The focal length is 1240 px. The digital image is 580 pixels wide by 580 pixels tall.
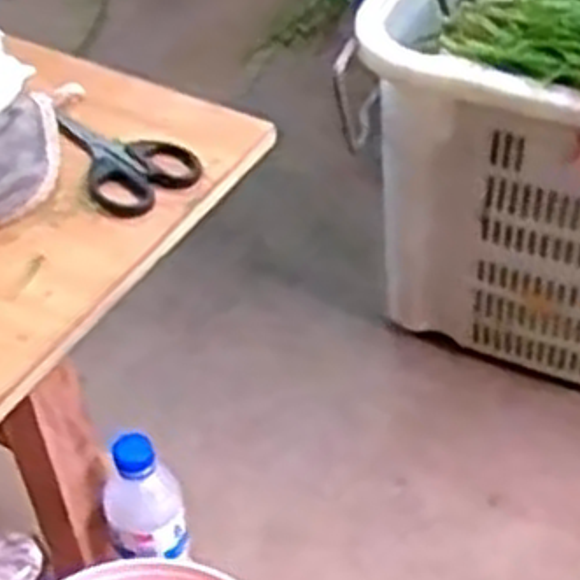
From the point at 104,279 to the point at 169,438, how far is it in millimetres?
580

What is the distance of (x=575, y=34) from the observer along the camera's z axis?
1.017m

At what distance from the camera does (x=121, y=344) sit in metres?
1.262

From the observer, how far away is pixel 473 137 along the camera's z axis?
3.652 ft

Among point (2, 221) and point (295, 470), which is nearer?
point (2, 221)

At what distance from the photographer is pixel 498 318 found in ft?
4.153

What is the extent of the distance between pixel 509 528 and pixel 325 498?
0.177m

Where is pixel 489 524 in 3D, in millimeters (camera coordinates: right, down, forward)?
(187, 220, 1163)

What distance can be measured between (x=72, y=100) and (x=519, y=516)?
636 mm

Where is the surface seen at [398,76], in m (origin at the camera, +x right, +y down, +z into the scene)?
(0.092, -0.182, 1.092)

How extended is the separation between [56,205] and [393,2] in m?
0.544

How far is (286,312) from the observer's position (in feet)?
4.441

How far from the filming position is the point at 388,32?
1091 millimetres

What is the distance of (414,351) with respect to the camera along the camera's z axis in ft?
4.454

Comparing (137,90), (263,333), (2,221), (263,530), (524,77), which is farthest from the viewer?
(263,333)

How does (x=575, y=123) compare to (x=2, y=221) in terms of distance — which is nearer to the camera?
(x=2, y=221)

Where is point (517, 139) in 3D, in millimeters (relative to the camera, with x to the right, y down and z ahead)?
(194, -127, 1091)

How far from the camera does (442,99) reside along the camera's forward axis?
1095mm

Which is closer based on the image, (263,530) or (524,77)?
(524,77)

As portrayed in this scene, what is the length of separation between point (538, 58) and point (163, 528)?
0.484 meters

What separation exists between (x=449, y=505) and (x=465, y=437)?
9.7 centimetres

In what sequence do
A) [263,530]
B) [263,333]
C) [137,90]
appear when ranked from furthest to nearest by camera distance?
1. [263,333]
2. [263,530]
3. [137,90]

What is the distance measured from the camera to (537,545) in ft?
3.772
